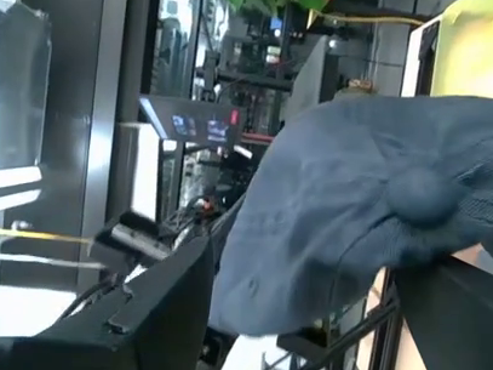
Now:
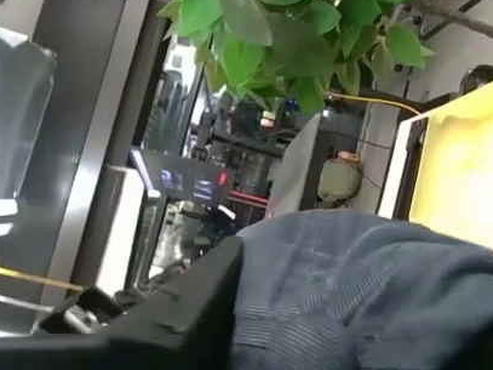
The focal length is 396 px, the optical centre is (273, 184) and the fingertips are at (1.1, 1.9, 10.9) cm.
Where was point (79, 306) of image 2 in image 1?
[122, 224]
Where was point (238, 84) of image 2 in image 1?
out of view
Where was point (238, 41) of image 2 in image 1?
out of view
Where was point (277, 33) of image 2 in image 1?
out of view
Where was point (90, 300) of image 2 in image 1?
[130, 220]
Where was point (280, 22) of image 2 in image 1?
out of view
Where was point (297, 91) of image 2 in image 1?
out of view
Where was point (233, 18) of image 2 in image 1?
out of view
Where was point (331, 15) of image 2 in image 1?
out of view
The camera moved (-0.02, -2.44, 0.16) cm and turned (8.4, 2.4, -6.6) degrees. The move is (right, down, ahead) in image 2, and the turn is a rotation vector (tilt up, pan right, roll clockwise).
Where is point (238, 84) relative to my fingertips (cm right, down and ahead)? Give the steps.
Same point in image 1: out of view, so can't triangulate
Depth by eye ≈ 24.1 cm
Right of the camera = (x − centre x) × depth / focal length = (238 − 273) × 24.1 / 396 = -2.1 cm
Down from the camera = (y − centre y) × depth / focal length = (84 − 184) × 24.1 / 396 = -6.1 cm
From the fingertips = (right, down, depth) − fingertips = (-2.1, -6.1, 24.1) − (1.1, 1.9, 10.9) = (-3.2, -8.0, 13.2) cm
Would the fingertips close on that exact spot? no
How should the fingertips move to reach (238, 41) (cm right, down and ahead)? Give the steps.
Same point in image 1: out of view, so can't triangulate
Depth by eye ≈ 22.8 cm
Right of the camera = (x − centre x) × depth / focal length = (238 − 273) × 22.8 / 396 = -2.0 cm
Down from the camera = (y − centre y) × depth / focal length = (41 − 184) × 22.8 / 396 = -8.2 cm
From the fingertips = (right, down, depth) − fingertips = (-2.0, -8.2, 22.8) − (1.1, 1.9, 10.9) = (-3.1, -10.1, 11.9) cm
Would the fingertips close on that exact spot? no
